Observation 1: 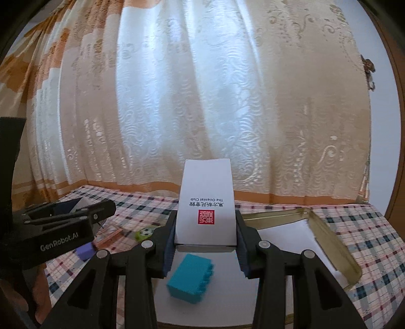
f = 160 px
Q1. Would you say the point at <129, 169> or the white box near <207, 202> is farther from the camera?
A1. point at <129, 169>

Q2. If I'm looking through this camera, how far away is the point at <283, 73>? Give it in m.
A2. 0.268

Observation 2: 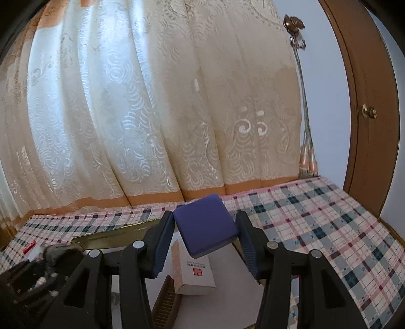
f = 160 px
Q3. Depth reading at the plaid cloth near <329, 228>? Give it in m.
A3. 0.198

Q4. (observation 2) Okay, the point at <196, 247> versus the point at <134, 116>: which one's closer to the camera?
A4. point at <196, 247>

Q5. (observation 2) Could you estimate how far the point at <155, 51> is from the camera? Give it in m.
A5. 0.228

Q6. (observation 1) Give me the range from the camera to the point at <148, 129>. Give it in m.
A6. 0.435

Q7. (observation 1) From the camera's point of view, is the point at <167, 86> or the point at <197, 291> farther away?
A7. point at <167, 86>

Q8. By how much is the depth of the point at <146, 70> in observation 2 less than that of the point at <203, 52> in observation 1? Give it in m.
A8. 0.046

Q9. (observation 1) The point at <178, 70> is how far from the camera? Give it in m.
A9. 0.317

